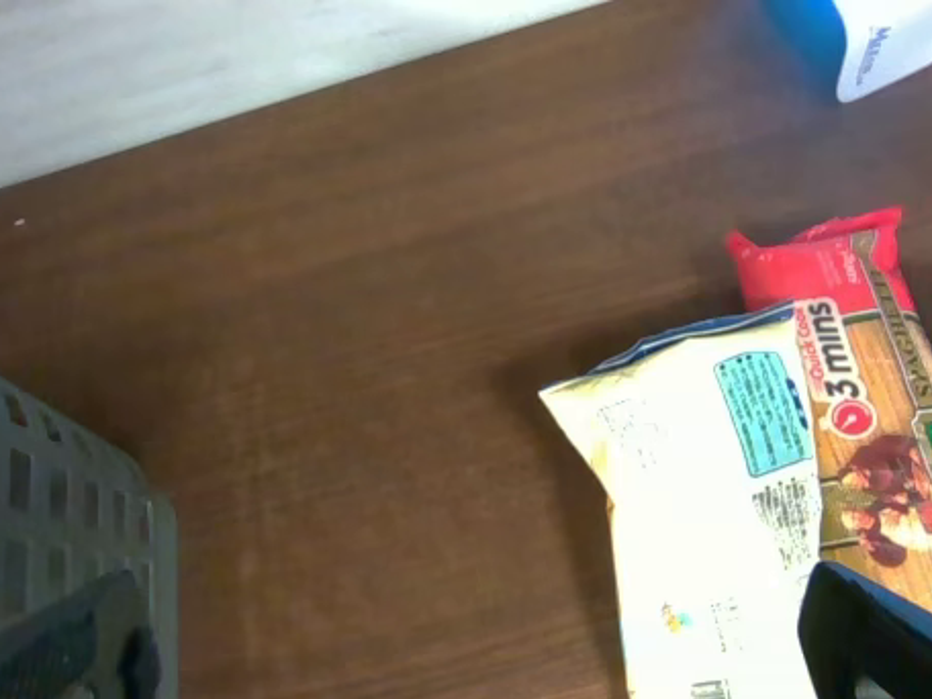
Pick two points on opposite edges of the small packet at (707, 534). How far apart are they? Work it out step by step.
True span ≈ 9.5 cm
Edge pixels: (613, 551), (819, 516)
Apparent span = √((819 − 613)² + (551 − 516)²) = 209 px
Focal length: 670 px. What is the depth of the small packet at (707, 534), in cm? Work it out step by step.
Depth = focal length × true span ÷ apparent span = 670 × 9.5 ÷ 209 = 30.5 cm
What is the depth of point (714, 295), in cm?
39.0
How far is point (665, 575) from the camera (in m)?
0.315
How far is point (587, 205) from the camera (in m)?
0.425
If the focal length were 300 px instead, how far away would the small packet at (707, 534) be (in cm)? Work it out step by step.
Depth = focal length × true span ÷ apparent span = 300 × 9.5 ÷ 209 = 13.6 cm
